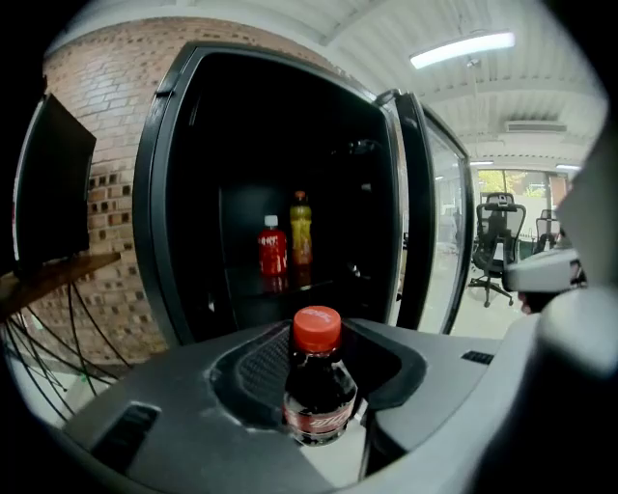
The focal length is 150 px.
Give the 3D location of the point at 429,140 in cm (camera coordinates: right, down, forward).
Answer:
(20.6, -18.2, 18.0)

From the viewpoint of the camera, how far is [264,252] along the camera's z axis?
318 millimetres

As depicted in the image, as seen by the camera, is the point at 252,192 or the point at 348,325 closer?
the point at 348,325

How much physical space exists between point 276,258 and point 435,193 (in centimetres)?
33.2

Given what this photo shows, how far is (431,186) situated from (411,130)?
11.1 centimetres

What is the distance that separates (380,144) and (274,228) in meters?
0.29

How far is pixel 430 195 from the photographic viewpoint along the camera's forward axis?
0.19m

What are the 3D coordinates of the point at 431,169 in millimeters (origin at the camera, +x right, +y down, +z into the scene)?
(196, -123, 183)

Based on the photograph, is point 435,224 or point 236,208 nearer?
point 435,224

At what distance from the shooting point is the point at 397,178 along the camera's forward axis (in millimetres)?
235

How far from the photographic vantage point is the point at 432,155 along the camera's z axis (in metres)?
0.18

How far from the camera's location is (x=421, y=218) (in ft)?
0.68

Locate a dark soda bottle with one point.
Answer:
(316, 388)

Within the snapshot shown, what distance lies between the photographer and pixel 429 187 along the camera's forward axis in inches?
7.44

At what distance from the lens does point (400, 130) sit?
218 mm

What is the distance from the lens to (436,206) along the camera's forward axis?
19.3cm

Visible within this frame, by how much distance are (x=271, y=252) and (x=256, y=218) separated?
0.16 metres

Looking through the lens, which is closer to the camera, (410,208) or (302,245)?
(410,208)
